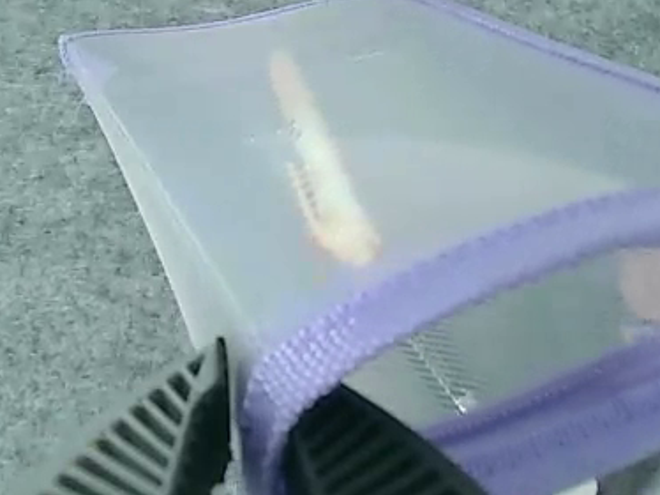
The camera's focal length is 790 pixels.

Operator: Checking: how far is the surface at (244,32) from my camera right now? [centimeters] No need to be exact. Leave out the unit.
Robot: 28
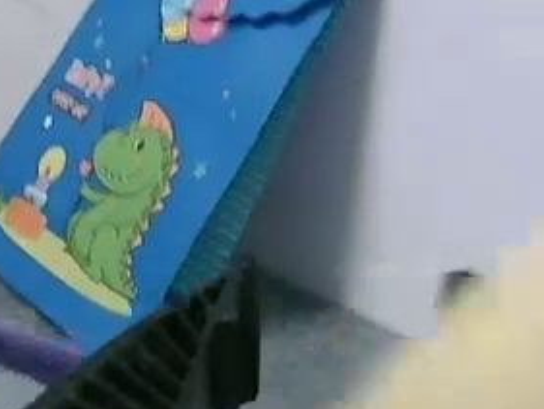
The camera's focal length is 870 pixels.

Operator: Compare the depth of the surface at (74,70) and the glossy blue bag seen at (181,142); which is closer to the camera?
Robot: glossy blue bag seen at (181,142)
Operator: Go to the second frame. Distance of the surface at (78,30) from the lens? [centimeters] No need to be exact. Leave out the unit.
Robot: 58
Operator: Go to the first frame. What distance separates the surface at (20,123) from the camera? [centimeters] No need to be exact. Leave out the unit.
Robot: 28
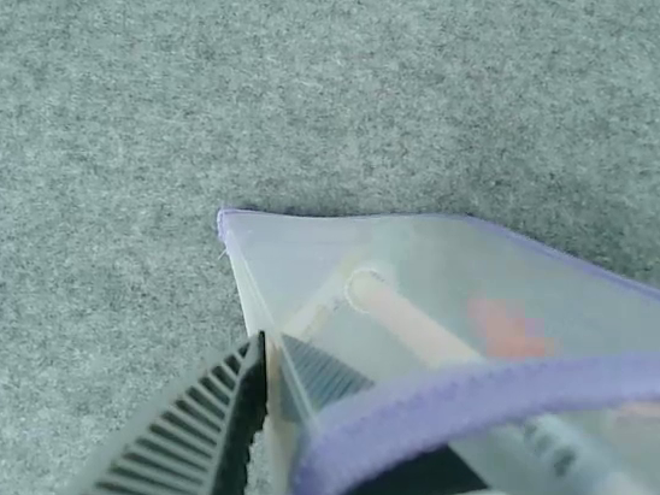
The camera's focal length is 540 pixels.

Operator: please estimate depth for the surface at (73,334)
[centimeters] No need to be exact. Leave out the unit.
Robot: 27
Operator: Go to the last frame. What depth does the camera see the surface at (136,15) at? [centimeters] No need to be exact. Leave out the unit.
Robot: 31
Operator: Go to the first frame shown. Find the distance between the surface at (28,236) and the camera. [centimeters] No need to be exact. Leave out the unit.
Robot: 27
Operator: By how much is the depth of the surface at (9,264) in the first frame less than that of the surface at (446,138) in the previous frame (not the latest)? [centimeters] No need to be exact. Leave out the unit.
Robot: 19
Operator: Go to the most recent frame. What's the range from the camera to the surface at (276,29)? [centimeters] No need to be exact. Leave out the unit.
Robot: 31
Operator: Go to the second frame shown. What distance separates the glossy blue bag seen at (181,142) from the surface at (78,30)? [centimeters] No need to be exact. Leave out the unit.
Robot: 15
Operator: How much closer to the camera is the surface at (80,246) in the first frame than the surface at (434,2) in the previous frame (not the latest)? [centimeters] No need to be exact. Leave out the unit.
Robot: 18
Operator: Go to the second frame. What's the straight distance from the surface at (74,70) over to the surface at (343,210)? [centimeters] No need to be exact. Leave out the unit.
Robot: 19
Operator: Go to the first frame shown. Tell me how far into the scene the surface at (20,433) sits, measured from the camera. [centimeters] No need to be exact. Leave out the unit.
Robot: 26
